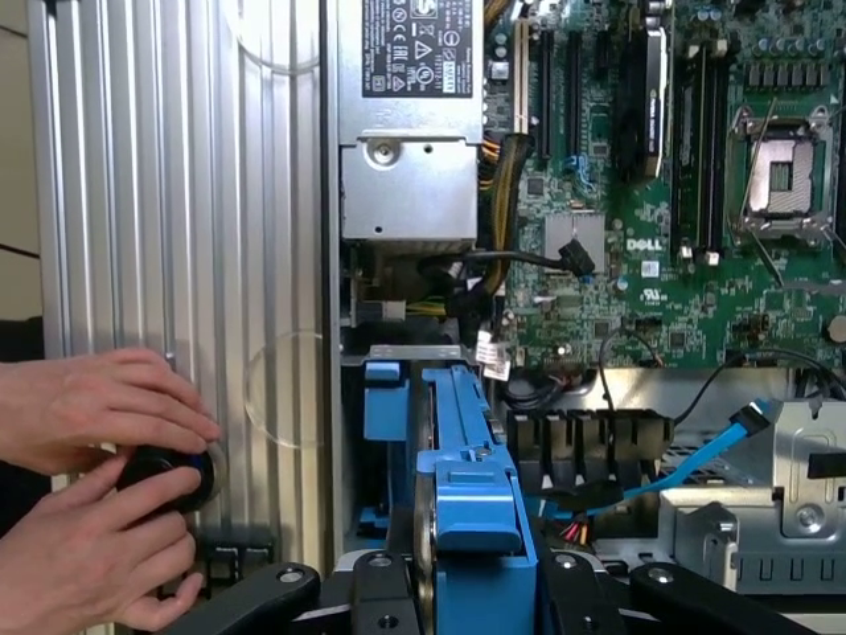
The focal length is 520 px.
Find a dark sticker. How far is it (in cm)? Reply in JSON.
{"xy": [415, 40], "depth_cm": 23.4}
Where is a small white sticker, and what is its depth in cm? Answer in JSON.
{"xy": [651, 267], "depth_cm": 39.1}
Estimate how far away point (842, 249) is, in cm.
38.1
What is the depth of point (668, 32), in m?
0.31
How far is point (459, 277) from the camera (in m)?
0.39
